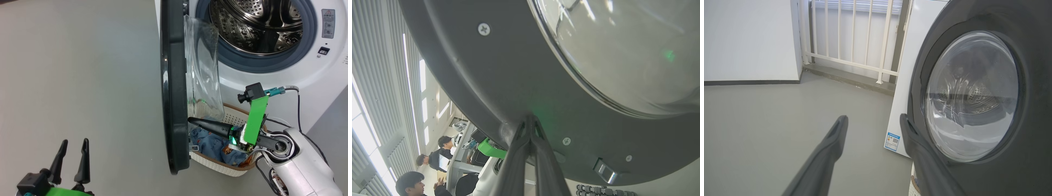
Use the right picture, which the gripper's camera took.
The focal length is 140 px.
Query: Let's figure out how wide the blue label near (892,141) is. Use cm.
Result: 6.5 centimetres
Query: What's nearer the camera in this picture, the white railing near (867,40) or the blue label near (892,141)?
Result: the blue label
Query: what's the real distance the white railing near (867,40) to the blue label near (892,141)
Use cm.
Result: 101.3 centimetres
